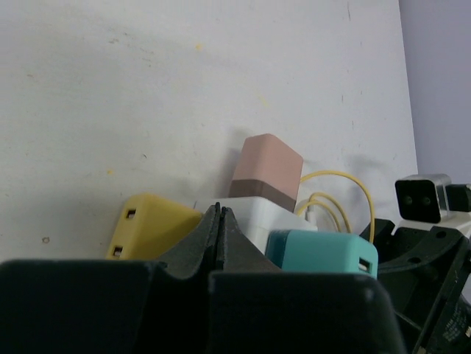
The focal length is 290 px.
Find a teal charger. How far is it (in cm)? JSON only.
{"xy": [295, 250], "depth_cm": 12.9}
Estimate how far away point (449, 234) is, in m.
0.217
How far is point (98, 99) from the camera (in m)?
0.151
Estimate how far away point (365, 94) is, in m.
0.411
